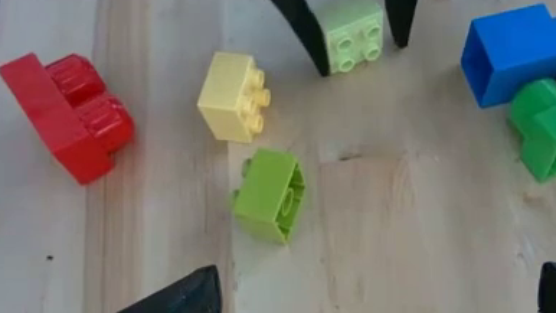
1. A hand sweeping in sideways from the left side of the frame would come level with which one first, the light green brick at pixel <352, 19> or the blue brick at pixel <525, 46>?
the light green brick
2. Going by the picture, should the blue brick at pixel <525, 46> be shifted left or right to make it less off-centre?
left
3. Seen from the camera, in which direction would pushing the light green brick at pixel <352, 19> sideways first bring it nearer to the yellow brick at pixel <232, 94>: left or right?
left
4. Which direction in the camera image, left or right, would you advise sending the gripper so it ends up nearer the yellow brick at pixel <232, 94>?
left
